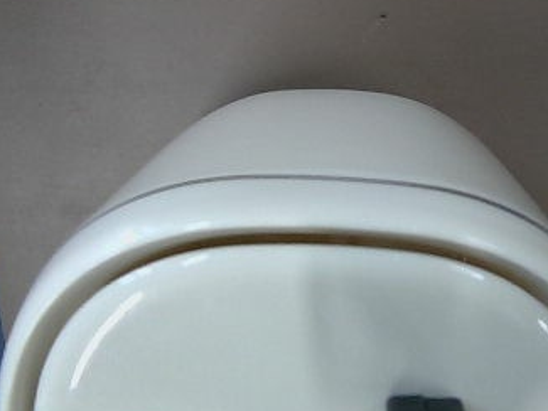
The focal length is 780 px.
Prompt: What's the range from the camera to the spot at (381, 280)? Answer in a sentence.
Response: The spot at (381, 280) has a depth from the camera of 144 mm.

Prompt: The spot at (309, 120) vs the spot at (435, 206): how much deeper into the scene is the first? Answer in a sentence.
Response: With the spot at (435, 206) set to zero depth, the spot at (309, 120) sits at 67 mm.

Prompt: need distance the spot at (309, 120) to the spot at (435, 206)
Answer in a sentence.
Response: Between the spot at (309, 120) and the spot at (435, 206), the distance is 74 mm.

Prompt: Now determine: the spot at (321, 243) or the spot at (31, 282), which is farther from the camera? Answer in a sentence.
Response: For the spot at (321, 243) versus the spot at (31, 282), the deeper object is the spot at (31, 282).

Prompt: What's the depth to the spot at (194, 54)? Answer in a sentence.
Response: From where the picture was taken, the spot at (194, 54) is about 272 mm away.

